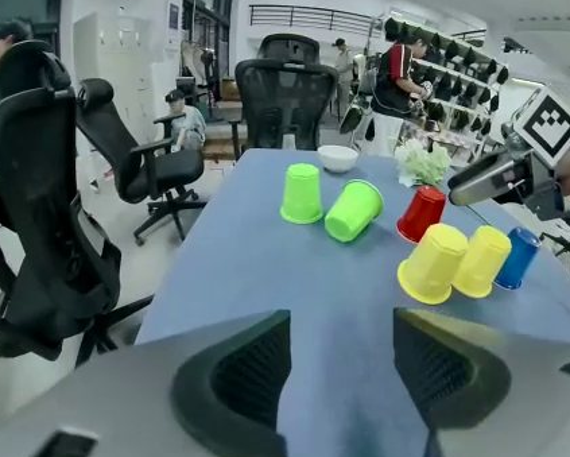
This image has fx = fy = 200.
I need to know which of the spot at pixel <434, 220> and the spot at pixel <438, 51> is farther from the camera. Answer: the spot at pixel <438, 51>
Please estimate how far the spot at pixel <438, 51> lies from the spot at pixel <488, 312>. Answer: 302.8 cm
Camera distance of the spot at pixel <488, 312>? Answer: 16.3 cm
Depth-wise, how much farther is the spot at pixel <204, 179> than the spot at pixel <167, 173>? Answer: 95.2 cm
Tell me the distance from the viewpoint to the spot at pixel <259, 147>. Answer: 114.5 cm
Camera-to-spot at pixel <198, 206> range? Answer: 160.0 cm
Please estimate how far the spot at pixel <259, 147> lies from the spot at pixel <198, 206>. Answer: 75.1 cm
